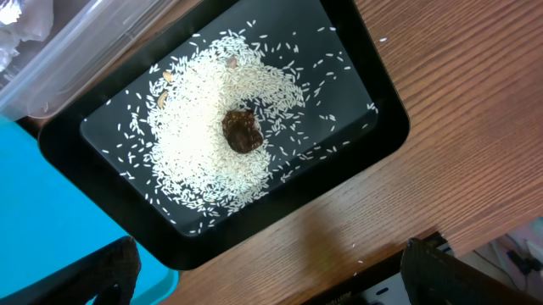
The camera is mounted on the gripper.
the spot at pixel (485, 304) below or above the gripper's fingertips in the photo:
below
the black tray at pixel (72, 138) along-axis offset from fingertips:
160 millimeters
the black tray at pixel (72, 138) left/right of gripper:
left
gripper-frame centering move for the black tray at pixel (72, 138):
left by 182 millimeters, down by 22 millimeters
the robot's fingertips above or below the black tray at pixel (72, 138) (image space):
below
